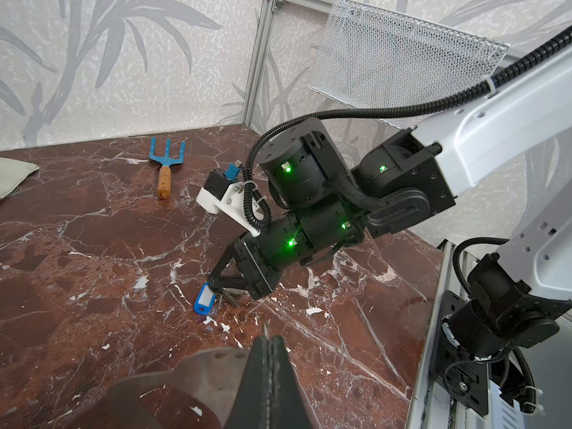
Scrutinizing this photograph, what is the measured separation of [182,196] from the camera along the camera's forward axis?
456 mm

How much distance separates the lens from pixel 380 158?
25.2 centimetres

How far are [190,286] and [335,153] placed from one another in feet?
0.821

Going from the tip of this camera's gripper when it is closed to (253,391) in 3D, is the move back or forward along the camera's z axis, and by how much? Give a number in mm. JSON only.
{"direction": "back", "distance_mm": 28}

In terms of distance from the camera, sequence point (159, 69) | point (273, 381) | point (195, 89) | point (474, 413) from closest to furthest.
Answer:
point (273, 381), point (474, 413), point (159, 69), point (195, 89)

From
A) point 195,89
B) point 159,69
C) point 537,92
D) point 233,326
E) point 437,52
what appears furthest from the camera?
point 195,89

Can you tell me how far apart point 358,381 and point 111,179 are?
1.656 ft

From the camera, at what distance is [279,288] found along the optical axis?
0.374 metres

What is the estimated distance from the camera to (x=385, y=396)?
308 mm

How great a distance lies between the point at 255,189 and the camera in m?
0.292

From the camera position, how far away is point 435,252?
1.992 feet

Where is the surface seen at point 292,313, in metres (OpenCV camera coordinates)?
(0.007, 0.134, 0.349)

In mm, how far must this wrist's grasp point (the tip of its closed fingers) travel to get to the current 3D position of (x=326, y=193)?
166

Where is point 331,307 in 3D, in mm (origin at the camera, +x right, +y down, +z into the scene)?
(68, 135, 380)

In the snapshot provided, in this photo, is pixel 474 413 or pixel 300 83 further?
pixel 300 83

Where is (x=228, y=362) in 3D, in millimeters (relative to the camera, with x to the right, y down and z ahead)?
(-66, 158, 270)

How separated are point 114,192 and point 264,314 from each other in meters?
0.327

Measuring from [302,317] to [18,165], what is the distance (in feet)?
1.684

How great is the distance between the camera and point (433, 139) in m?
0.225

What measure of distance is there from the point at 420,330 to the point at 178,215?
0.444 metres

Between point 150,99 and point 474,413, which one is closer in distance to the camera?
point 474,413

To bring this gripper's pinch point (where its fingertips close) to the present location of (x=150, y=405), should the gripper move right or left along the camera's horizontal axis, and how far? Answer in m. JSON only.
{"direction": "left", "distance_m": 0.123}

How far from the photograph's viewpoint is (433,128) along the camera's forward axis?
231 mm

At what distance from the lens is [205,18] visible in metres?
0.609

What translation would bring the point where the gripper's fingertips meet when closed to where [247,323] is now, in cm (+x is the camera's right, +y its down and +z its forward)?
(-4.5, 8.4, 22.0)

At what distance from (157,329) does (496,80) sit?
1.325ft

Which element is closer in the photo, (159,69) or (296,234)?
(296,234)
